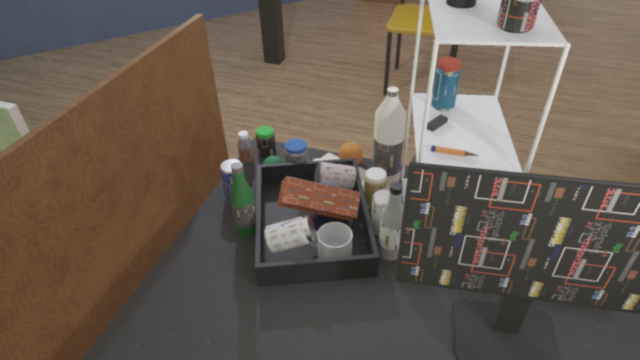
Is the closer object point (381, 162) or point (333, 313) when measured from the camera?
point (333, 313)

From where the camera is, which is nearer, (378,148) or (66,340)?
(66,340)

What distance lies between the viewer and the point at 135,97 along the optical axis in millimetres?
1254

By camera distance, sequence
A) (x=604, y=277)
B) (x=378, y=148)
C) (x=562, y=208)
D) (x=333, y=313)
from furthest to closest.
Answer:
(x=378, y=148)
(x=333, y=313)
(x=604, y=277)
(x=562, y=208)

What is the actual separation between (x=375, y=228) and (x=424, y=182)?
0.486 meters

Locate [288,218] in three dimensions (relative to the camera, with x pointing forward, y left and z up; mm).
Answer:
(1376, 91, -109)

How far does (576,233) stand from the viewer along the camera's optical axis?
84.5 centimetres

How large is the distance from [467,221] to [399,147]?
55.0 centimetres

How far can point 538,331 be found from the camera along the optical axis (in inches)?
42.30

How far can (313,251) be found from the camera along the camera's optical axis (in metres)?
1.276

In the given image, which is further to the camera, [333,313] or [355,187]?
[355,187]

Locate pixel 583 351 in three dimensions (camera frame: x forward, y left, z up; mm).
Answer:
(1046, -572, -372)

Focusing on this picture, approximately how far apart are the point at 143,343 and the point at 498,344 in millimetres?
789

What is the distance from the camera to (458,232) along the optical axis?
2.937 ft

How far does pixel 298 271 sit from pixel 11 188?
0.636m

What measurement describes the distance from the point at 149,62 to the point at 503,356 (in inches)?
44.18

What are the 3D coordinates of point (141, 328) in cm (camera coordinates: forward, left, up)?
(111.4, 41.3, -34.3)

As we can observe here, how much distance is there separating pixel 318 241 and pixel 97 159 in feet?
1.886

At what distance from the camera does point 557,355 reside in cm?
102.9

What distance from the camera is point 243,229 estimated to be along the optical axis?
1.306 meters

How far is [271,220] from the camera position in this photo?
53.96 inches

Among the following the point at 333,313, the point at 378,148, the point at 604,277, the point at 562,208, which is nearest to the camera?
the point at 562,208

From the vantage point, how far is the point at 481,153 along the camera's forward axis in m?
1.090
